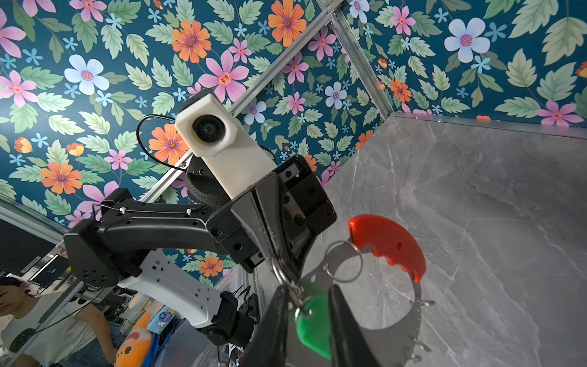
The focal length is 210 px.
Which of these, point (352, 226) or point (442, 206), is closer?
point (352, 226)

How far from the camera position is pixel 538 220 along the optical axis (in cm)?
31.2

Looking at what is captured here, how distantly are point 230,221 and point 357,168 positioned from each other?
0.590 m

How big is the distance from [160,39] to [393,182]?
0.736 m

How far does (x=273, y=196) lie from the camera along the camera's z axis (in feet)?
0.509

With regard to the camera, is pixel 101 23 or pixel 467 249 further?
pixel 101 23

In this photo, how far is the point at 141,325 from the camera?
0.845 meters

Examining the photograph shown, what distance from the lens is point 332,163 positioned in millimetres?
834

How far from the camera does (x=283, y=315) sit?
0.080 m

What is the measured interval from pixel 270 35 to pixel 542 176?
27.92 inches

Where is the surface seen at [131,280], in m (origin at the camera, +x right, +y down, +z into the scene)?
(-0.288, 0.159, 0.343)

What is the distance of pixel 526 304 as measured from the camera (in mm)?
268

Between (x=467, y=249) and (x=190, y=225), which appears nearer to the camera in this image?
(x=190, y=225)

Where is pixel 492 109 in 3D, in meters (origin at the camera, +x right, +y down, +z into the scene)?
(0.426, -0.146, 0.463)

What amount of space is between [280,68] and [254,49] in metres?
0.091

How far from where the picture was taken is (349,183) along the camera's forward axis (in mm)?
673

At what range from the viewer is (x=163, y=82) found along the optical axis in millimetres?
600

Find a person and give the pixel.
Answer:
(19, 305)
